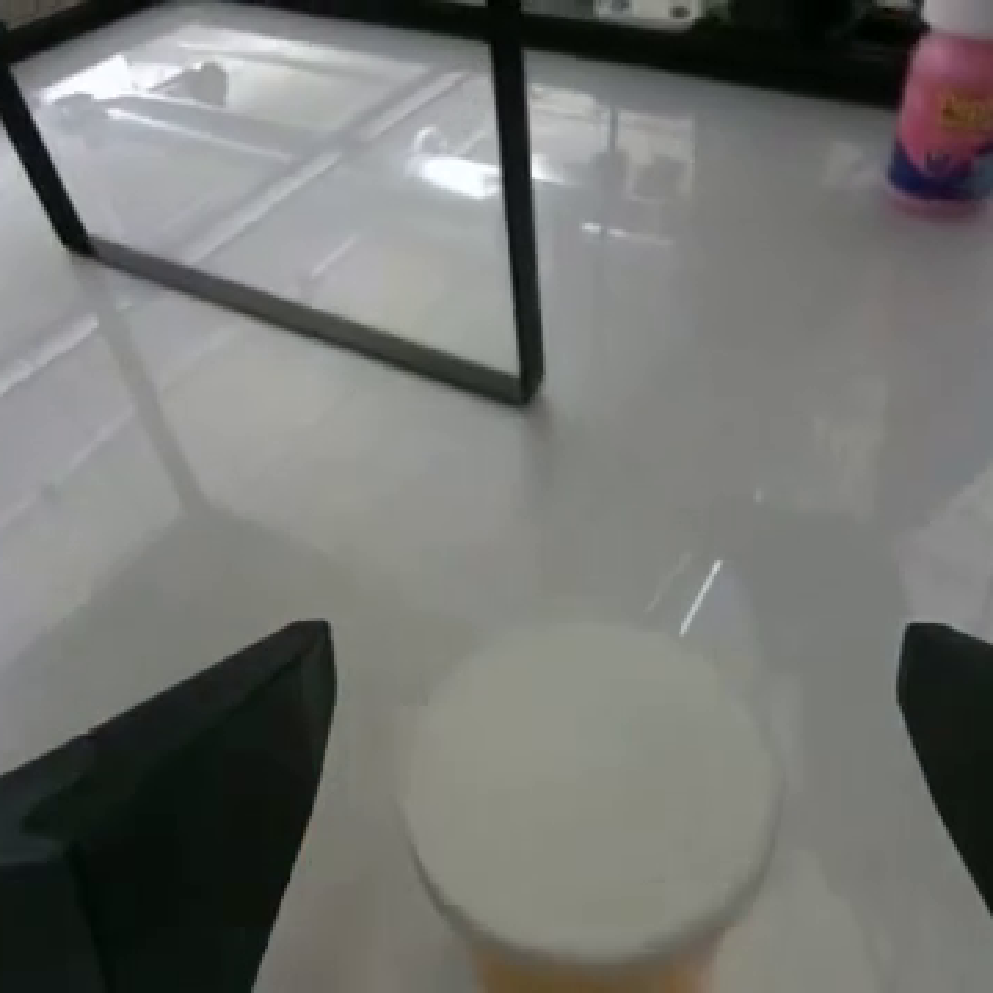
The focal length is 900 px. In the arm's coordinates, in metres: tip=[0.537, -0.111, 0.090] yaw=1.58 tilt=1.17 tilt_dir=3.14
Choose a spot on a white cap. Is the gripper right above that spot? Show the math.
White cap: at (588, 787)
Where the gripper would land: (618, 693)
Error right in the picture ≈ -0.004 m
Error up in the picture ≈ -0.013 m
Picture right, in the arm's axes = (cos(yaw), sin(yaw)) = (cos(1.58), sin(1.58)) = (-0.009, 1.000)
Picture up, in the arm's axes = (-sin(yaw), cos(yaw)) = (-1.000, -0.009)
Move = error right * picture right + error up * picture up = -0.004 * (-0.009, 1.000) + (-0.013) * (-1.000, -0.009) = (0.013, -0.004) m
New position = tip + move = (0.537, -0.111) + (0.013, -0.004) = (0.550, -0.115) m
Length of the move = sqrt(0.013^2 + (-0.004)^2) = 0.014 m
Lined up (within 0.02 m)? 0.014 < 0.02, so yes
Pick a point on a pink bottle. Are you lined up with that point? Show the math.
Pink bottle: at (961, 111)
Where the gripper would land: (618, 693)
Error right in the picture ≈ 0.127 m
Error up in the picture ≈ 0.231 m
Picture right, in the arm's axes = (cos(yaw), sin(yaw)) = (cos(1.58), sin(1.58)) = (-0.009, 1.000)
Picture up, in the arm's axes = (-sin(yaw), cos(yaw)) = (-1.000, -0.009)
Move = error right * picture right + error up * picture up = 0.127 * (-0.009, 1.000) + 0.231 * (-1.000, -0.009) = (-0.232, 0.125) m
New position = tip + move = (0.537, -0.111) + (-0.232, 0.125) = (0.305, 0.014) m
Length of the move = sqrt((-0.232)^2 + 0.125^2) = 0.264 m
Lined up (within 0.02 m)? 0.264 >= 0.02, so no
